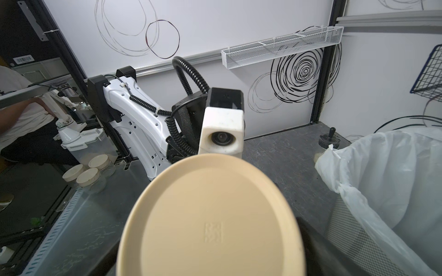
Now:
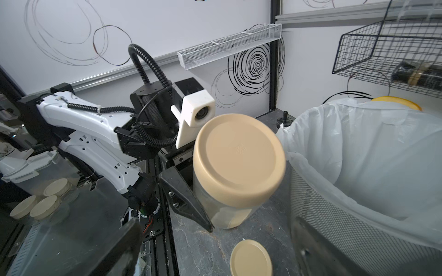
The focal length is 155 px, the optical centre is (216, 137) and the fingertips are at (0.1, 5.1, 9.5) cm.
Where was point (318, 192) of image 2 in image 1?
[376, 243]
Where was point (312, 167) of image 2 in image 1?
[372, 211]
